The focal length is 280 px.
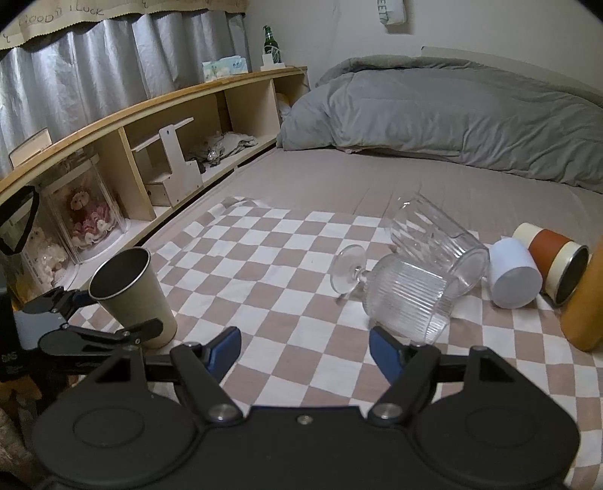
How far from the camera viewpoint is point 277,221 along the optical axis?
479mm

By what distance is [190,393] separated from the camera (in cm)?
6.2

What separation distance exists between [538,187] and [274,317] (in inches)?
34.10

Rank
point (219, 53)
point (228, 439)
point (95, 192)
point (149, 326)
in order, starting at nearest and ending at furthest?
point (228, 439) < point (149, 326) < point (95, 192) < point (219, 53)

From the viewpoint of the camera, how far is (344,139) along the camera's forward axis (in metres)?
0.91

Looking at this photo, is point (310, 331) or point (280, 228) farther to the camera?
point (280, 228)

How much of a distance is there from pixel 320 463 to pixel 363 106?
1.01 meters

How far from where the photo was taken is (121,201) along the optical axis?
613mm

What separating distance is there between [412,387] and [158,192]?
74.3cm

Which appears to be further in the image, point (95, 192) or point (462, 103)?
point (462, 103)

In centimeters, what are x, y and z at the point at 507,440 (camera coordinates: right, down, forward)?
(4.1, 3.7, 3.8)

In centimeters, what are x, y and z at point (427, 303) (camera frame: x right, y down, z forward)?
(10.0, 3.5, 21.9)

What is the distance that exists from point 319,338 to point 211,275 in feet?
0.63

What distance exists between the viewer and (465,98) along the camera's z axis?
750 mm

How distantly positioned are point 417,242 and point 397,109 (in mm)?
730

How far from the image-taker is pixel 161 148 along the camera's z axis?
0.68 meters

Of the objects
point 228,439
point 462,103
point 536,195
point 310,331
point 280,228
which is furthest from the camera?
point 462,103

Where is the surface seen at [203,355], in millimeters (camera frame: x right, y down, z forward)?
(-40, 36, 99)

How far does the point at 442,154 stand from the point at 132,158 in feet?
2.96

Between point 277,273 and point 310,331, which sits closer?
point 310,331

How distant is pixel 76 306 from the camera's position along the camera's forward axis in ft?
0.78

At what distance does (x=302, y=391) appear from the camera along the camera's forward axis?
0.782 feet

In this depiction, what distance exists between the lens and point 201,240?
464 millimetres
